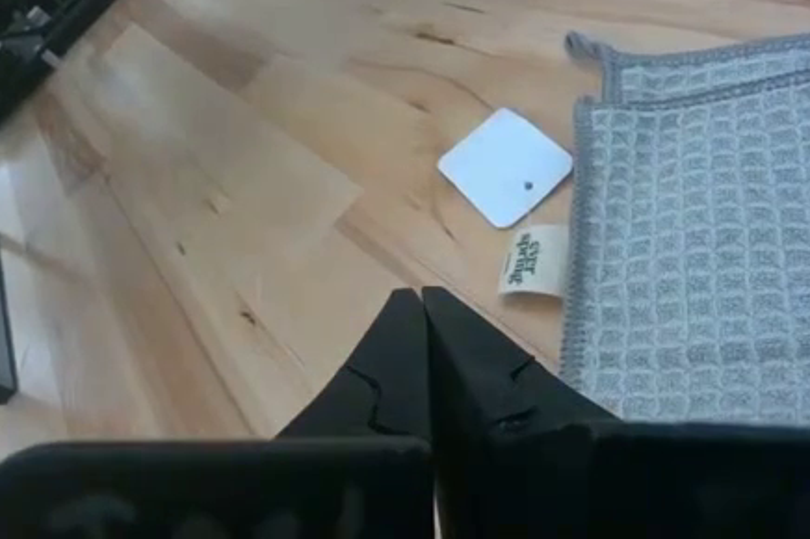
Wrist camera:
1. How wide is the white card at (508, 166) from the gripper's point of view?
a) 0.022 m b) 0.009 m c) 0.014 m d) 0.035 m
d) 0.035 m
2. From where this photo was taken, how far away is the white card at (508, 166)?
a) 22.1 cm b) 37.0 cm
a) 22.1 cm
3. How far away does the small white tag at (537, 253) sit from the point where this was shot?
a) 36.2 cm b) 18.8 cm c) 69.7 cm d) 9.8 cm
b) 18.8 cm
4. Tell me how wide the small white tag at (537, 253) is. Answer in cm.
1.9 cm.
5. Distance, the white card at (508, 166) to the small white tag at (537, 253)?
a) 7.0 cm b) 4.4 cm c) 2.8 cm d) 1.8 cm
b) 4.4 cm
